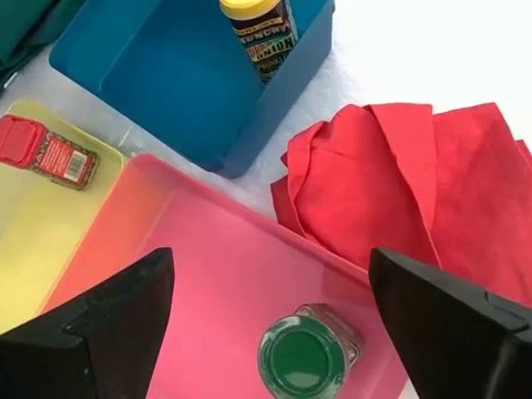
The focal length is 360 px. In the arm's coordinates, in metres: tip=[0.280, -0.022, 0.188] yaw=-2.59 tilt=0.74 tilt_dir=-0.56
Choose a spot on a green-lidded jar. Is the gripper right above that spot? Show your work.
Green-lidded jar: pixel (313, 344)
Spot straight below the gripper: (347, 291)
Error right in the picture ≈ -0.007 m
Error up in the picture ≈ -0.030 m
Picture right, in the arm's axes = (cos(yaw), sin(yaw)) = (cos(-2.59), sin(-2.59)) = (-0.852, -0.524)
Picture up, in the arm's axes = (-sin(yaw), cos(yaw)) = (0.524, -0.852)
Move = error right * picture right + error up * picture up = -0.007 * (-0.852, -0.524) + (-0.030) * (0.524, -0.852) = (-0.010, 0.029) m
Target = tip + move = (0.280, -0.022) + (-0.010, 0.029) = (0.270, 0.007) m
Length of the move = sqrt((-0.010)^2 + 0.029^2) = 0.031 m
Lined up (within 0.02 m)? 0.031 >= 0.02, so no
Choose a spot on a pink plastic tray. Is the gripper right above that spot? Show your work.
Pink plastic tray: pixel (253, 272)
Spot straight below the gripper: (347, 291)
Error right in the picture ≈ -0.077 m
Error up in the picture ≈ 0.018 m
Picture right, in the arm's axes = (cos(yaw), sin(yaw)) = (cos(-2.59), sin(-2.59)) = (-0.852, -0.524)
Picture up, in the arm's axes = (-sin(yaw), cos(yaw)) = (0.524, -0.852)
Move = error right * picture right + error up * picture up = -0.077 * (-0.852, -0.524) + 0.018 * (0.524, -0.852) = (0.075, 0.025) m
Target = tip + move = (0.280, -0.022) + (0.075, 0.025) = (0.355, 0.003) m
Length of the move = sqrt(0.075^2 + 0.025^2) = 0.079 m
Lined up (within 0.02 m)? 0.079 >= 0.02, so no
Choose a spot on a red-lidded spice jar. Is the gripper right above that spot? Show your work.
Red-lidded spice jar: pixel (27, 147)
Spot straight below the gripper: (347, 291)
Error right in the picture ≈ -0.268 m
Error up in the picture ≈ 0.130 m
Picture right, in the arm's axes = (cos(yaw), sin(yaw)) = (cos(-2.59), sin(-2.59)) = (-0.852, -0.524)
Picture up, in the arm's axes = (-sin(yaw), cos(yaw)) = (0.524, -0.852)
Move = error right * picture right + error up * picture up = -0.268 * (-0.852, -0.524) + 0.130 * (0.524, -0.852) = (0.296, 0.030) m
Target = tip + move = (0.280, -0.022) + (0.296, 0.030) = (0.576, 0.008) m
Length of the move = sqrt(0.296^2 + 0.030^2) = 0.298 m
Lined up (within 0.02 m)? 0.298 >= 0.02, so no
